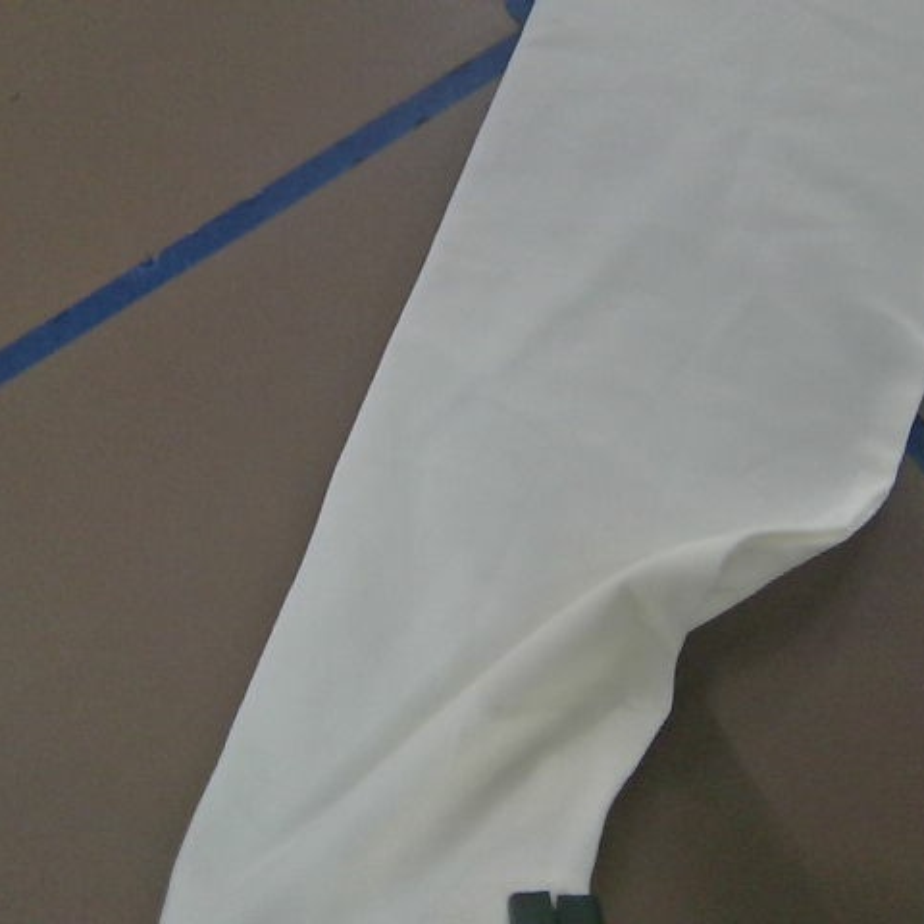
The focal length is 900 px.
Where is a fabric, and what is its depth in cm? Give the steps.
Position in the image: (655, 370)
Edge pixels: (380, 370), (819, 549)
Span in the image = √((819 − 380)² + (549 − 370)²) = 474 px
Physical span ≈ 11.8 cm
Distance from the camera = focal length × physical span ÷ span in the image = 900 × 11.8 ÷ 474 = 22.4 cm
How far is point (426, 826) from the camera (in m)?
0.196
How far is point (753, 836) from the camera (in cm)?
19.6
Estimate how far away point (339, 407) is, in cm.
23.7
